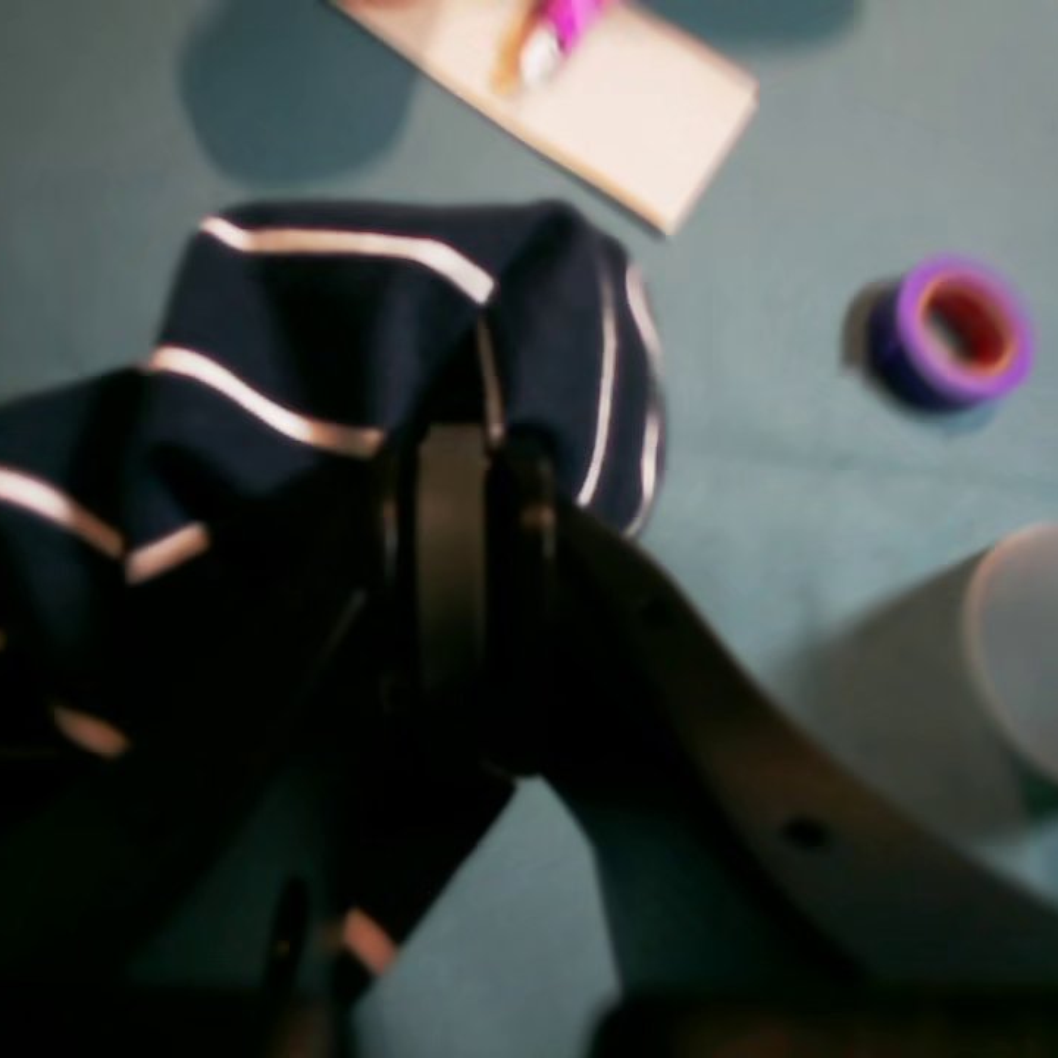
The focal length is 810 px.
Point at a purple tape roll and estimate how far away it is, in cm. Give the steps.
Position in the image: (951, 328)
Edges: (891, 388), (1011, 290)
Apparent span = √((1011 − 891)² + (388 − 290)²) = 155 px
True span ≈ 5.4 cm
Distance from the camera = focal length × true span ÷ apparent span = 810 × 5.4 ÷ 155 = 28.2 cm
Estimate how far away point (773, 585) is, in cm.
23.6
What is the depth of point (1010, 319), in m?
0.269
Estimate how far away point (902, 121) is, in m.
0.311
